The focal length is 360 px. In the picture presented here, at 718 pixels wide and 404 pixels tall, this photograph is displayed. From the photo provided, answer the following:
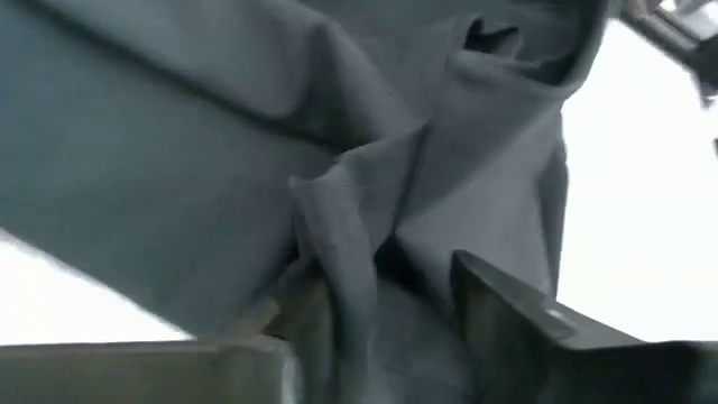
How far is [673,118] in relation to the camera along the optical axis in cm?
39.8

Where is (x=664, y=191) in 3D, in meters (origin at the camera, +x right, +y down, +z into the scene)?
(0.282, -0.014, 0.336)

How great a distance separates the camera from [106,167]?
0.14 metres

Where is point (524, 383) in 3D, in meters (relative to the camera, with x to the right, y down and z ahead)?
(0.030, 0.033, 0.068)

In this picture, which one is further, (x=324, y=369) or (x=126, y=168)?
(x=126, y=168)

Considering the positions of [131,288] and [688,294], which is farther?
[688,294]

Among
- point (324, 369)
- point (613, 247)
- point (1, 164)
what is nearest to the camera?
point (324, 369)

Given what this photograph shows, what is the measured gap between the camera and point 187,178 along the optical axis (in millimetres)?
149

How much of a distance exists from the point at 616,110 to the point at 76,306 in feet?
1.49

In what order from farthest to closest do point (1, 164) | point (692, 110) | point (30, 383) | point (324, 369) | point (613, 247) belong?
point (692, 110) > point (613, 247) > point (1, 164) > point (324, 369) > point (30, 383)

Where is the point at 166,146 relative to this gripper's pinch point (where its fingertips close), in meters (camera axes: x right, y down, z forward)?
(-0.091, -0.044, 0.040)

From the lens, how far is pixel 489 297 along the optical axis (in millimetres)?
81

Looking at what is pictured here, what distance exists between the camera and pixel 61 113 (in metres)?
0.14

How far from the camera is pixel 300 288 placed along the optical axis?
79 mm

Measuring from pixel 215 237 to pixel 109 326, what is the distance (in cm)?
5.6

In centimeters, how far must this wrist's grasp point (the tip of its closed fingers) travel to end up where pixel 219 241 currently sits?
7.5

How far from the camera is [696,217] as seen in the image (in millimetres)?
334

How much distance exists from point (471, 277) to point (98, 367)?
75 mm

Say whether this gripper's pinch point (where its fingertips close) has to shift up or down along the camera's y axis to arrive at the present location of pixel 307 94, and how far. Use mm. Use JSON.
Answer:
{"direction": "up", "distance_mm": 68}

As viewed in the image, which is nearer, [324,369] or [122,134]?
[324,369]

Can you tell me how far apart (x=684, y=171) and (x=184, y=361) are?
47.5 centimetres

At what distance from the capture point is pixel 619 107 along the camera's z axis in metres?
0.37

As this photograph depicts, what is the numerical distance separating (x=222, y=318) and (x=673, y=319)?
12.44 inches

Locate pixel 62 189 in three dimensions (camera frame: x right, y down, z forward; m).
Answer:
(-0.112, -0.006, 0.134)

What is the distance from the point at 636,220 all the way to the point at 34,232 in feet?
1.28

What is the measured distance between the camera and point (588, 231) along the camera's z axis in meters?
0.28

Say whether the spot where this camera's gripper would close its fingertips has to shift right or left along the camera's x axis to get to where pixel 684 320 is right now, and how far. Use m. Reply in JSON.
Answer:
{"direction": "right", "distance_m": 0.233}
